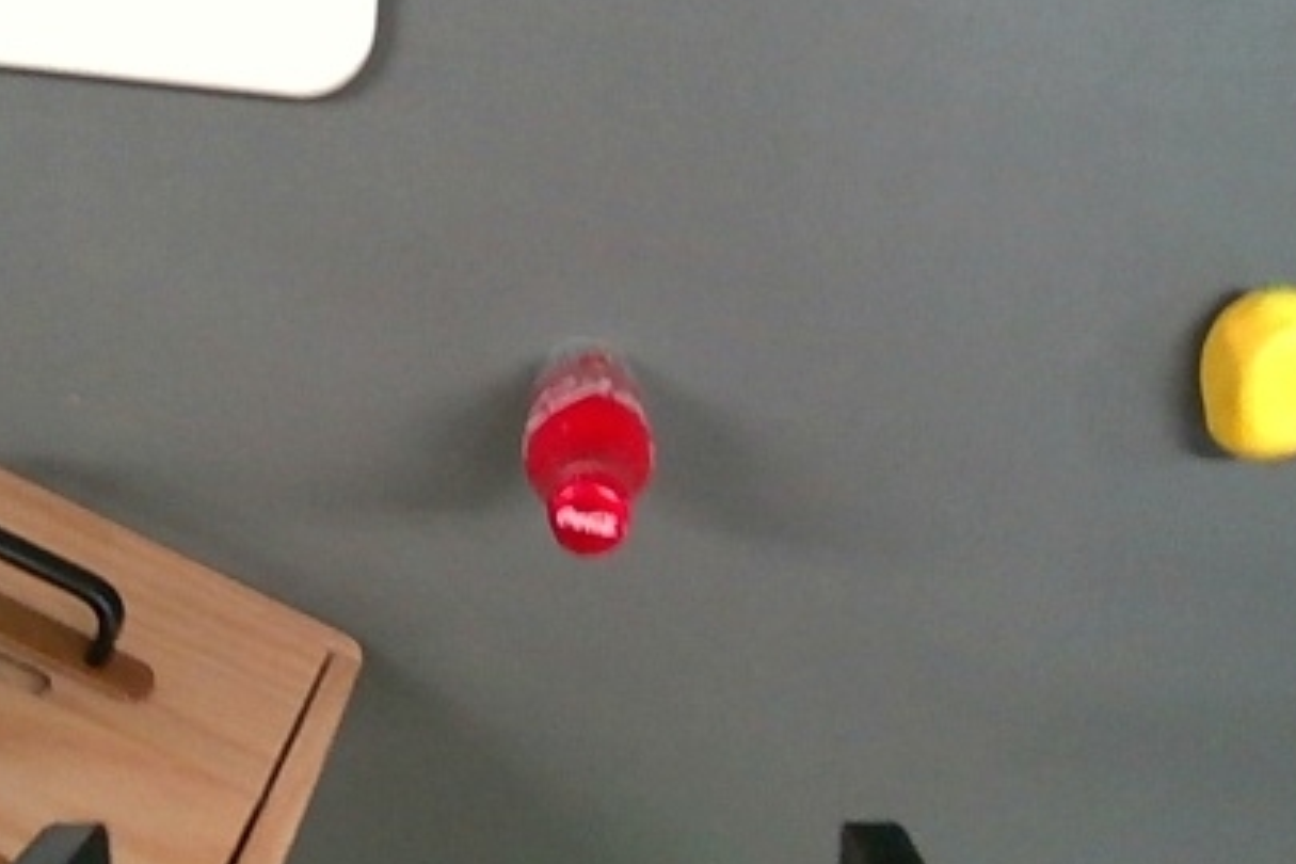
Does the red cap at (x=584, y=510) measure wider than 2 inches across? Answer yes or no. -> no
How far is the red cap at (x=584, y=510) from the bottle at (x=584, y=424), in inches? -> about 2.7 inches
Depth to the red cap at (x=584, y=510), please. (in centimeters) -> about 41.2 centimeters
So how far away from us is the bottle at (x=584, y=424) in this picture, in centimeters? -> about 47.4 centimeters
